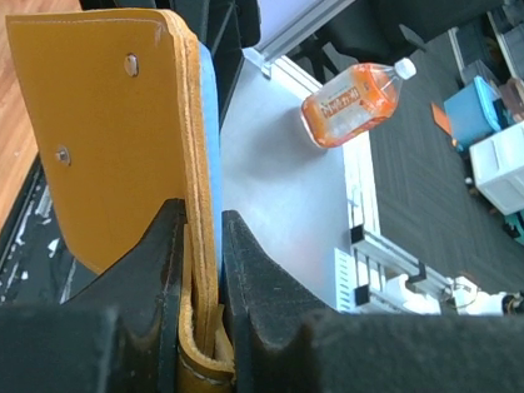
the orange bottle at (354, 103) maximum length: 0.199 m
estimated depth of the tan leather at (118, 118): 0.155 m
the orange bottle at (354, 103) - width: 0.102 m
